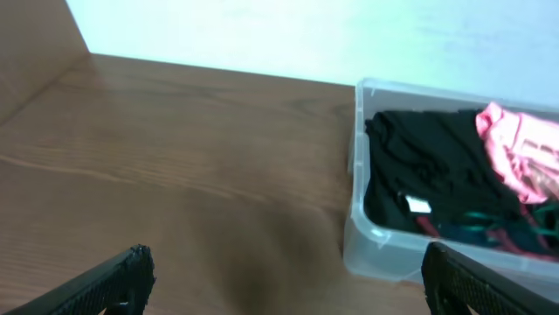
Q: If you stretched a string from the surface at (441, 143) straight to the surface at (525, 220), how long would it be? Give it in inches. Digits only.
A: 4.9
Q: Tell me the distance from the viewpoint to the pale wall at (263, 36). Give it in inches. Digits only.
A: 24.1
Q: How much distance separates the camera from the surface at (403, 18)? Give it in inches. Digits only.
A: 21.7
Q: How far away from the viewer does the surface at (525, 220) sit? Give it in inches. Digits only.
A: 12.5
Q: How far would I have to move to get from the surface at (497, 109) to the pale wall at (263, 36) in a straight line? Give it in inches. Digits only.
A: 17.7
Q: Estimate the camera's range to the surface at (466, 189). Give it in inches. Digits only.
A: 12.5
Q: So how far away from us is the surface at (156, 204) in this picture? Give it in inches. Digits only.
A: 16.4
